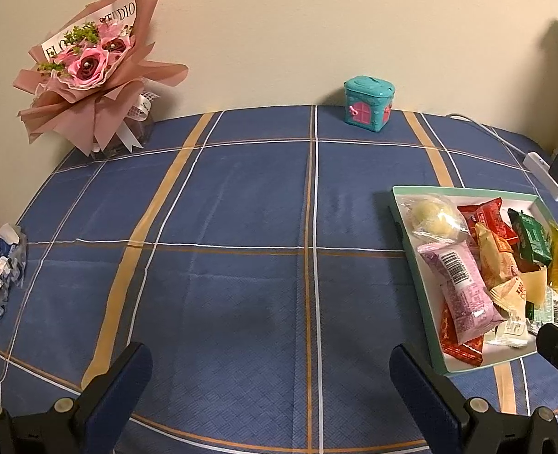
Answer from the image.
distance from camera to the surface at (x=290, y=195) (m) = 0.38
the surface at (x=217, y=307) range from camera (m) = 0.28
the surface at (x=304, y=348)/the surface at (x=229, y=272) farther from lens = surface at (x=229, y=272)
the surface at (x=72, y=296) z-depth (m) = 0.30
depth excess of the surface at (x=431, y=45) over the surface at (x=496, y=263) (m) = 0.21
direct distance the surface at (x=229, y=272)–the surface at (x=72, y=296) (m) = 0.23
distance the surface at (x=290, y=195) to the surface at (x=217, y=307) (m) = 0.18
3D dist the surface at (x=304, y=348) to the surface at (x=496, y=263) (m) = 0.21
